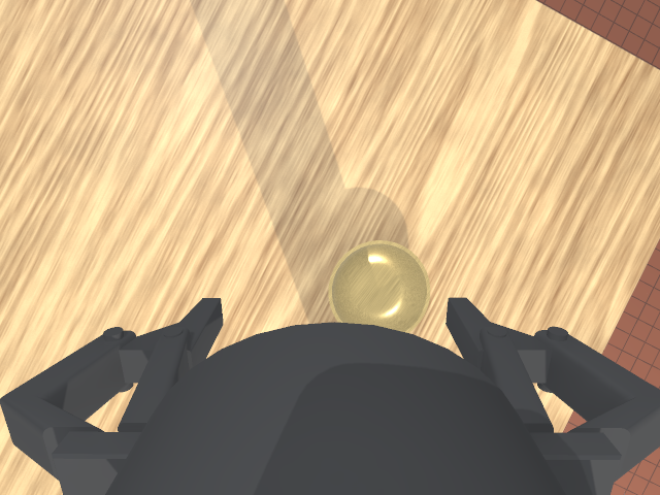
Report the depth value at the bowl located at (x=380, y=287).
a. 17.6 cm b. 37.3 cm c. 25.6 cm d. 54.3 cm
b.
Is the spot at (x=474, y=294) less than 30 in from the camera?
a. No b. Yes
b.
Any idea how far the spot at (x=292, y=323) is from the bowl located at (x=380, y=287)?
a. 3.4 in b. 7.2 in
a.
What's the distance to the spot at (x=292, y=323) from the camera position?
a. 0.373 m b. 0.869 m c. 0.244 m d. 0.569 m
a.
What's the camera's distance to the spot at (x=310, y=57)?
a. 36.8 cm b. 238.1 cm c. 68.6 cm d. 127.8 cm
a.
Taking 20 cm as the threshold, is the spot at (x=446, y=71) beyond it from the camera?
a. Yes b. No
a.
